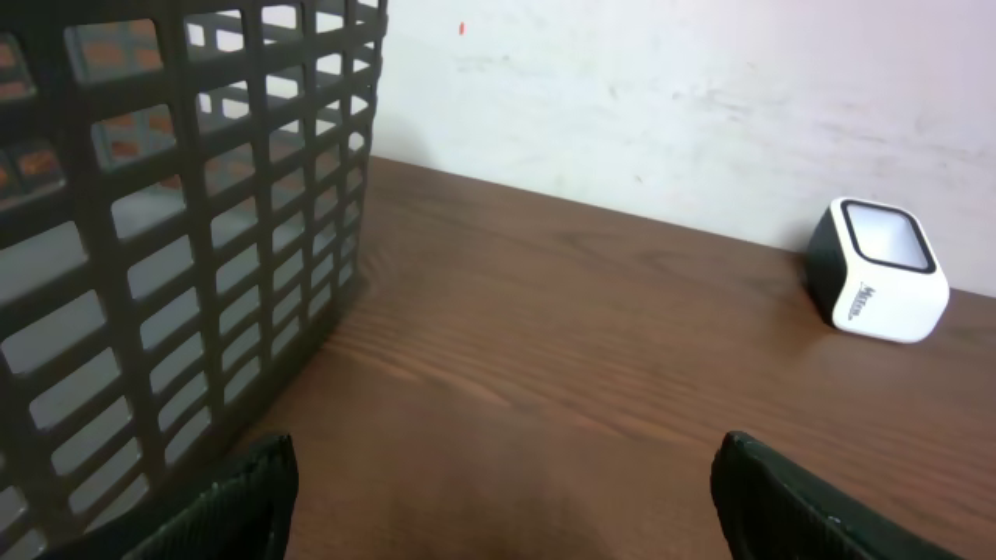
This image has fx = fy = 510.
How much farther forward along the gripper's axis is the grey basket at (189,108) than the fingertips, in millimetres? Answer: About 95 millimetres, forward only.
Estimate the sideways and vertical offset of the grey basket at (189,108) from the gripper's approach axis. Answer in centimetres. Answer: Shift 9.8 centimetres to the left and 5.2 centimetres up.
